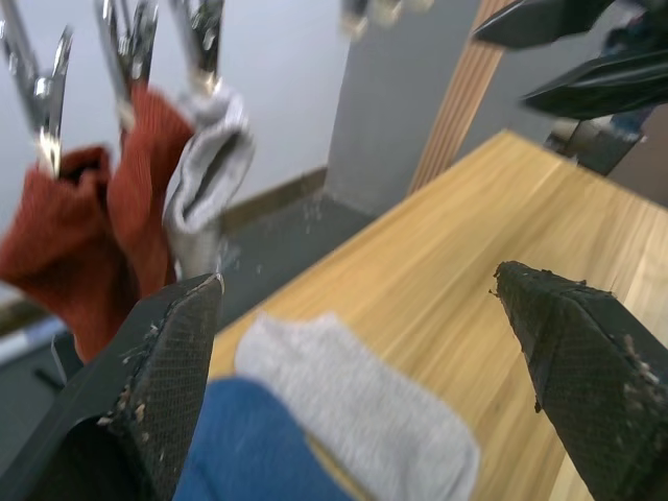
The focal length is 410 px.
Given the point at <475, 409> and the point at <613, 241>, return the one farther from the camera.

The point at <613, 241>.

Checking: how far is the point at <471, 206> from my camera right now?

18.6 inches.

which is deeper the point at <450, 145> or the point at <433, 247>

The point at <450, 145>.

Is the point at <482, 211> nearer the camera than the point at <653, 418>, or is it the reverse?

The point at <653, 418>.

What distance is there between the point at <433, 247> and the point at <471, 206>?

4.0 inches.

